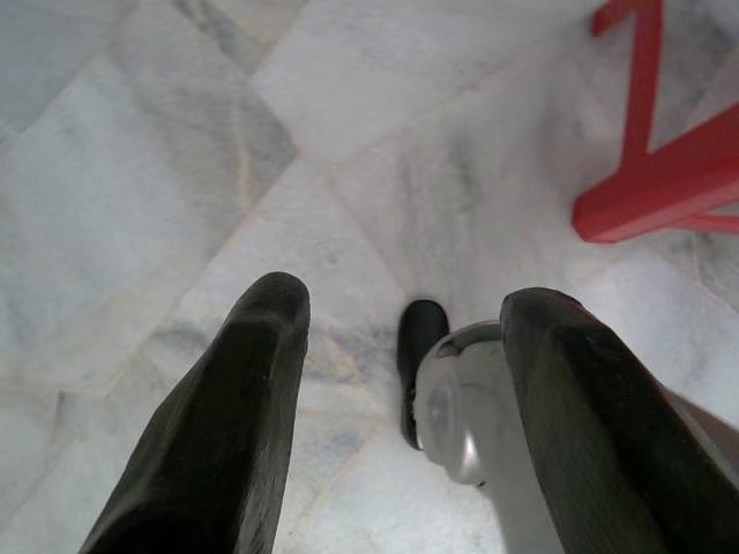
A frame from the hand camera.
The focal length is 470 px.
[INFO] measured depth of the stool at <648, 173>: 49.7 cm
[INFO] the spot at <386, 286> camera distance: 64.6 cm
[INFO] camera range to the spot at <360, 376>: 64.1 cm
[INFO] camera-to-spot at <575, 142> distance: 65.2 cm
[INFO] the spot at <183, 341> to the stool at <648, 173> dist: 61.2 cm
